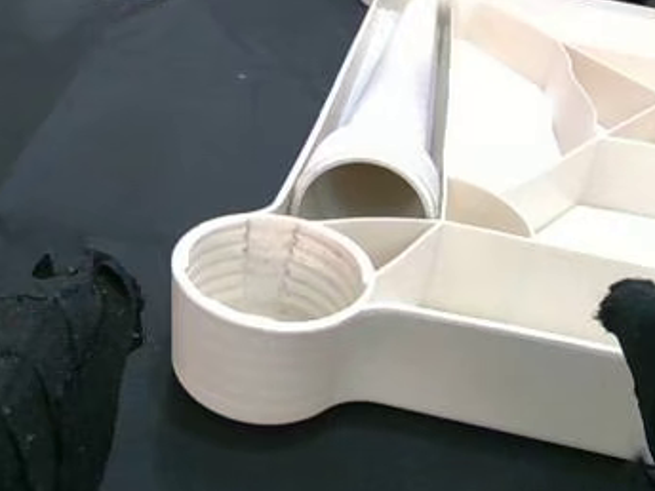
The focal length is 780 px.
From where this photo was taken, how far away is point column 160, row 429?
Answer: 20.4 centimetres
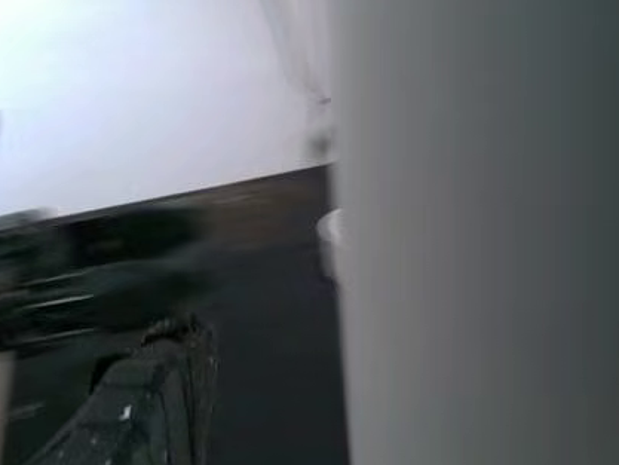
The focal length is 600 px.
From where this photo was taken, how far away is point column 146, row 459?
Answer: 7.0 centimetres
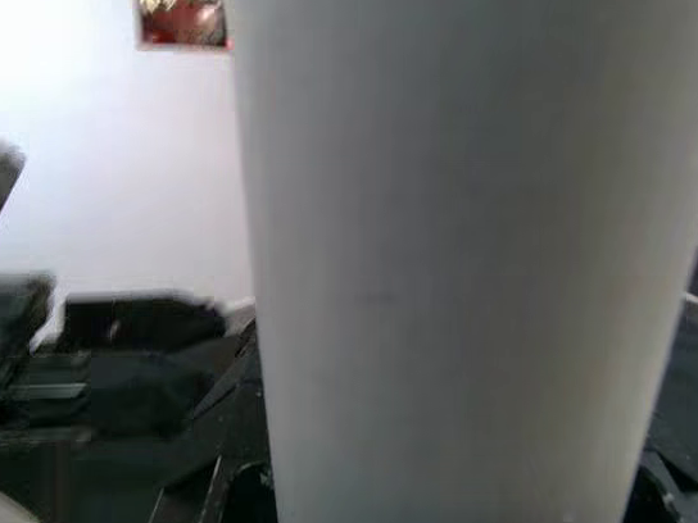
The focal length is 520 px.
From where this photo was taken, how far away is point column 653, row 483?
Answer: 6.2 centimetres
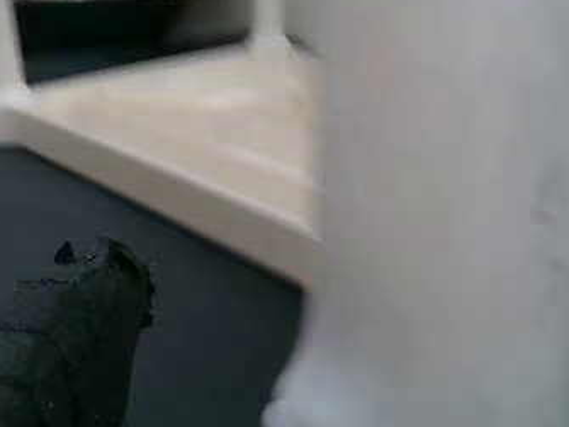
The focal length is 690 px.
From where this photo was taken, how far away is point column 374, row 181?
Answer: 8.4 centimetres
